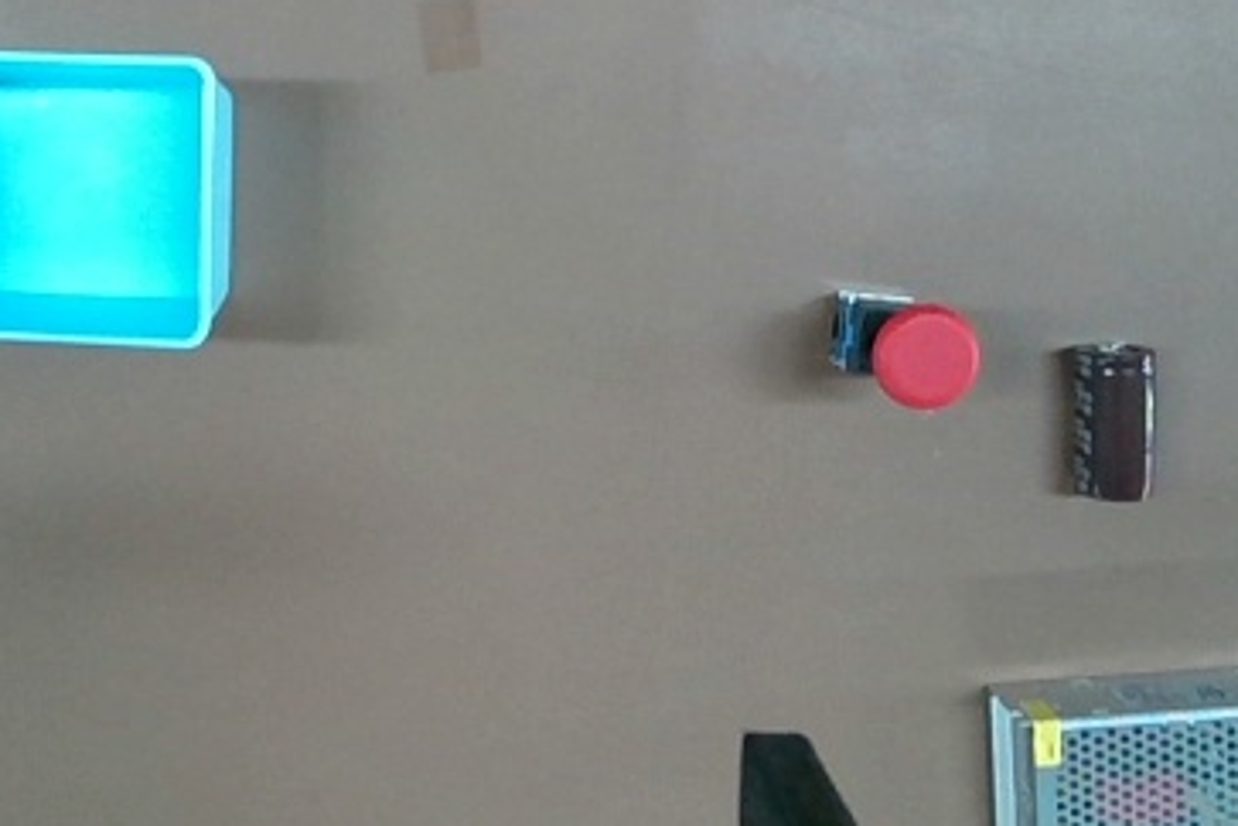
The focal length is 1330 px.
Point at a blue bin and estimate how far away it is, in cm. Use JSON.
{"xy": [25, 196], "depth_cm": 55.6}
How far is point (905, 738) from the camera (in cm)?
56.7
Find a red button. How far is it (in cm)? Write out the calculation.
Position in the image: (925, 360)
Endpoints: (874, 356), (980, 356)
Apparent span = 980 - 874 = 106 px
Real span: about 3.8 cm
Distance from the camera = focal length * real span / apparent span = 1330 * 3.8 / 106 = 47.7 cm
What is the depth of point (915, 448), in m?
0.554
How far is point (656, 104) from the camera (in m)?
0.544
